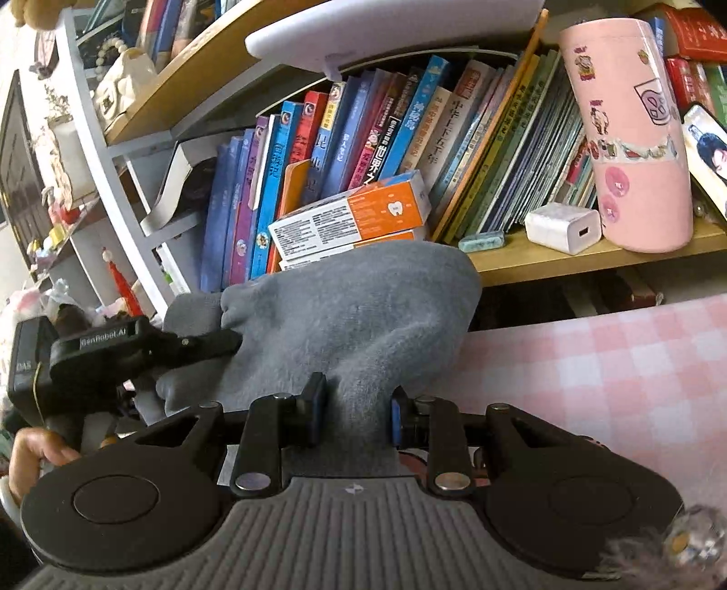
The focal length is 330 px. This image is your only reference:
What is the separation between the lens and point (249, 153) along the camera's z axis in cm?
35.1

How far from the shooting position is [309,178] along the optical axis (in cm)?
33.9

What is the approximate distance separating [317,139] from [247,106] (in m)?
0.177

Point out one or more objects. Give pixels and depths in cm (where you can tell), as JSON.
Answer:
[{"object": "white charger", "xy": [564, 227], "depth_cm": 20.2}, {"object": "pink cylinder", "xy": [636, 136]}, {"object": "wooden bookshelf", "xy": [591, 263], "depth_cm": 20.2}]

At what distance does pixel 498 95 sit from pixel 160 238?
43.1 centimetres

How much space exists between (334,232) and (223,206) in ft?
0.637

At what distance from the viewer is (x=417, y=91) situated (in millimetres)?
247

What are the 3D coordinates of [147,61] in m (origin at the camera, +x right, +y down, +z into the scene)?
(-0.257, -0.304, 0.288)

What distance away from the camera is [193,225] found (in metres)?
0.453

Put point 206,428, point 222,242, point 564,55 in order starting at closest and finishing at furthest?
1. point 206,428
2. point 564,55
3. point 222,242

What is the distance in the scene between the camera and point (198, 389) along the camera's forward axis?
20.4 centimetres

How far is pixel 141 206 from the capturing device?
432mm

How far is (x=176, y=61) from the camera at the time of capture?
0.239 m

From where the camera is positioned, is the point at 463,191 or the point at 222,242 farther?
the point at 222,242

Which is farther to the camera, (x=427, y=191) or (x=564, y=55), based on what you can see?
(x=427, y=191)

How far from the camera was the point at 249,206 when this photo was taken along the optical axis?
376mm

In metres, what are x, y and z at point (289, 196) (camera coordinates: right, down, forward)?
(-0.063, -0.108, 0.334)

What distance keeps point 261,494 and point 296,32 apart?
0.244 meters
